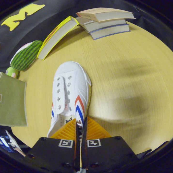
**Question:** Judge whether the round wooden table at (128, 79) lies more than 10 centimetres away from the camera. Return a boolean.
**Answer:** True

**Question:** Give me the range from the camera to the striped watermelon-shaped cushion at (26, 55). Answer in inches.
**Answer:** Depth: 11.5 inches.

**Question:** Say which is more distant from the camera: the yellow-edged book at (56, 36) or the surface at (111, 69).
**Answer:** Probably the yellow-edged book at (56, 36).

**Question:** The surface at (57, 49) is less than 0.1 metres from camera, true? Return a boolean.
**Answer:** False

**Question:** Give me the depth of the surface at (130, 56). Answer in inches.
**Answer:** Somewhere near 6.8 inches.

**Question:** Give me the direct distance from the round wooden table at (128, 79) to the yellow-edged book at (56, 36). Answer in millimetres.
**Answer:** About 291 millimetres, straight-line.

